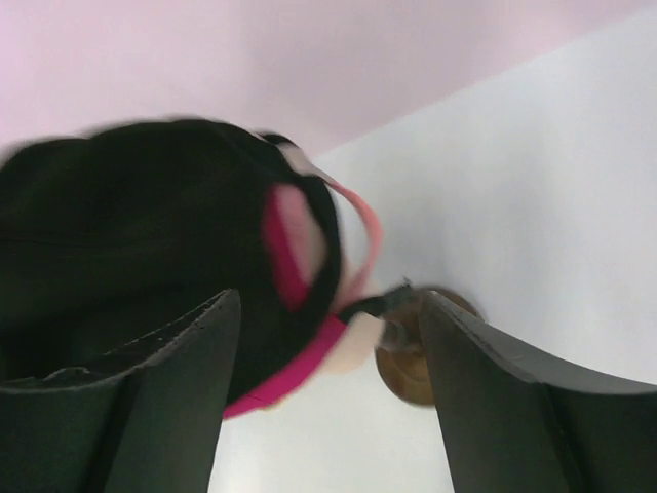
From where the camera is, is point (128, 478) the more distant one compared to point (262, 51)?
no
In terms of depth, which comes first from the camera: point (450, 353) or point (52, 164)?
point (450, 353)
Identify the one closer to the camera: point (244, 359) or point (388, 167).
point (244, 359)
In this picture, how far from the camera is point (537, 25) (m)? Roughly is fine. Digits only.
0.53
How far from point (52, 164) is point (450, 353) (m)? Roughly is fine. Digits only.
0.18
